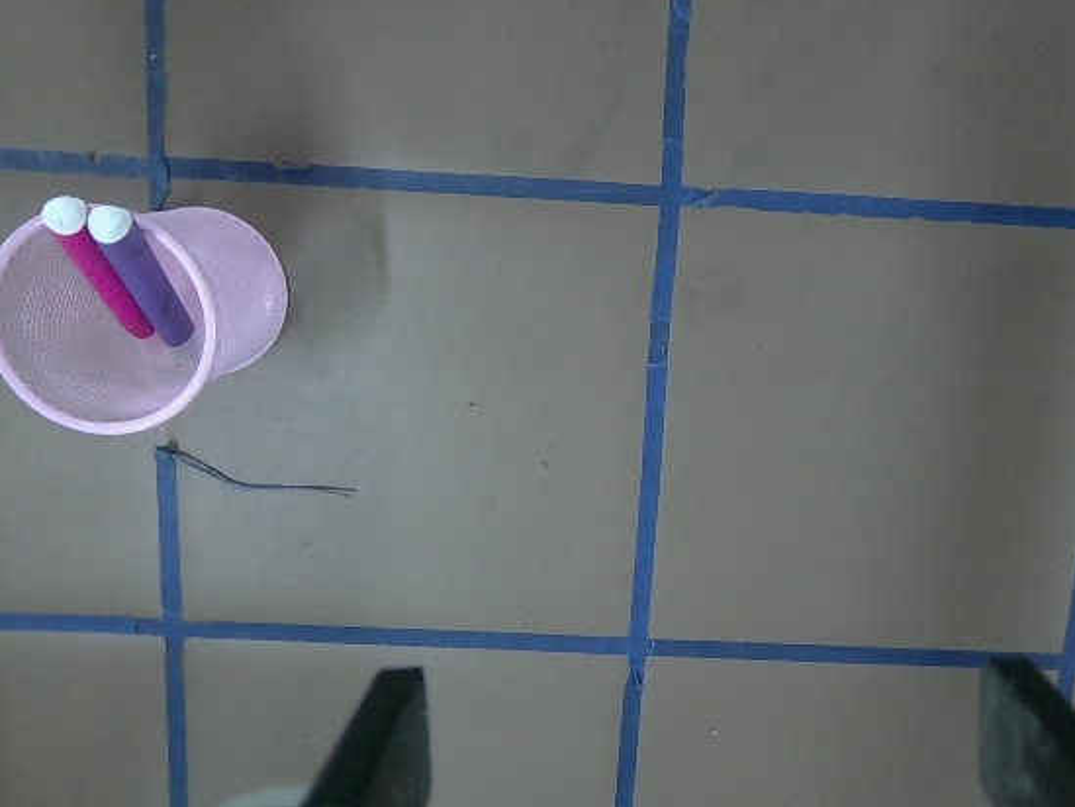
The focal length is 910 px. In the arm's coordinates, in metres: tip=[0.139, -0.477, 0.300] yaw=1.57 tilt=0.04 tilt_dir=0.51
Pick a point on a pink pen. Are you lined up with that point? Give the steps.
Pink pen: at (63, 216)
Where the gripper would land: (643, 389)
Error right in the image ~ -0.210 m
Error up in the image ~ 0.091 m
Image right, in the arm's axes = (cos(yaw), sin(yaw)) = (cos(1.57), sin(1.57)) = (0.001, 1.000)
Image up, in the arm's axes = (-sin(yaw), cos(yaw)) = (-1.000, 0.001)
Move = error right * image right + error up * image up = -0.210 * (0.001, 1.000) + 0.091 * (-1.000, 0.001) = (-0.091, -0.210) m
Target = tip + move = (0.139, -0.477) + (-0.091, -0.210) = (0.048, -0.687) m
Length of the move = sqrt((-0.091)**2 + (-0.210)**2) = 0.229 m
Lined up (within 0.02 m)? 0.229 >= 0.02, so no
